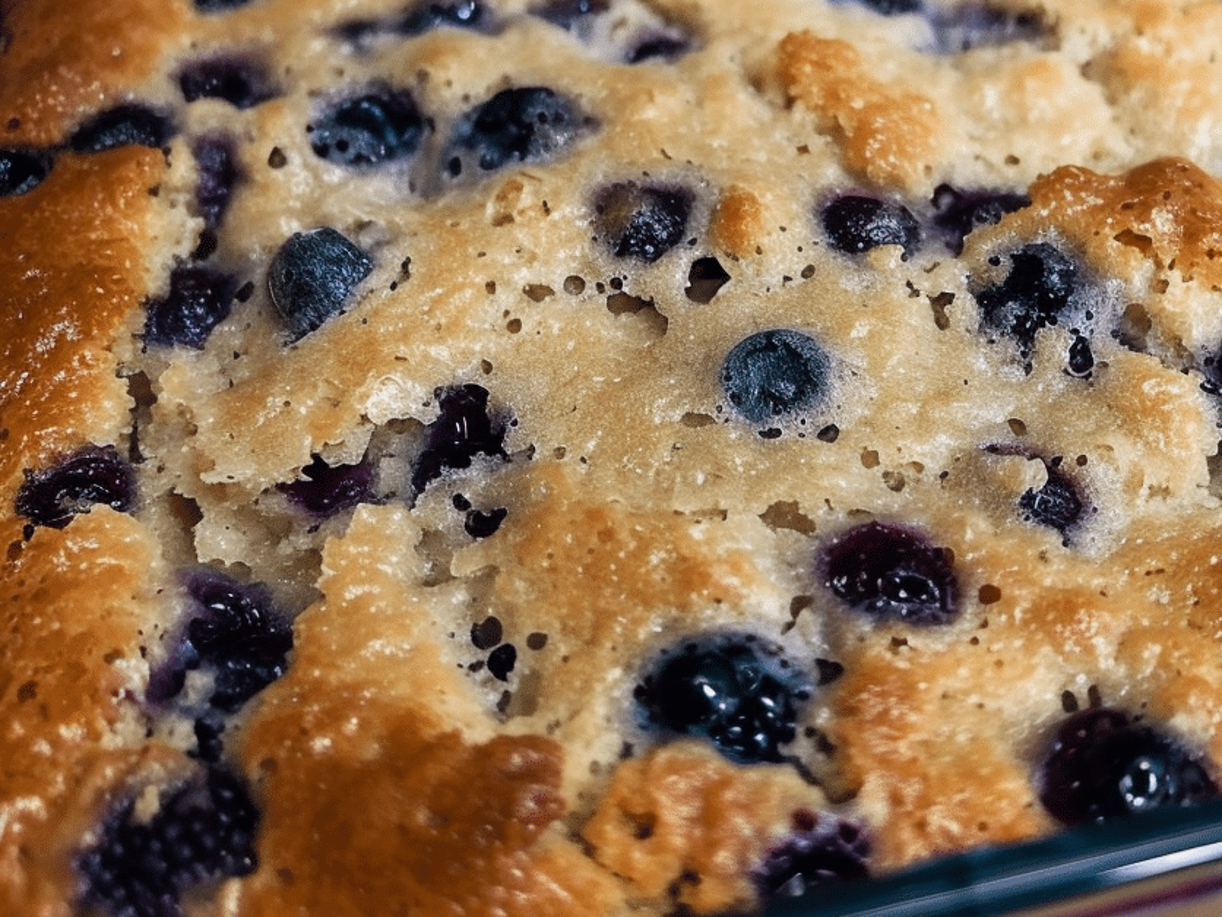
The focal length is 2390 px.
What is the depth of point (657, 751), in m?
0.217
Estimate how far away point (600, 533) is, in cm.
22.9
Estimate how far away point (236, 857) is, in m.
0.213
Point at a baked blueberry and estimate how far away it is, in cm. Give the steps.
Position in the image: (170, 853)
Edge pixels: (94, 906), (249, 796)
Apparent size = √((249 - 94)² + (906 - 796)²) = 190 px
Physical size ≈ 1.7 cm
Depth = focal length · physical size / apparent size = 2390 · 1.7 / 190 = 21.4 cm
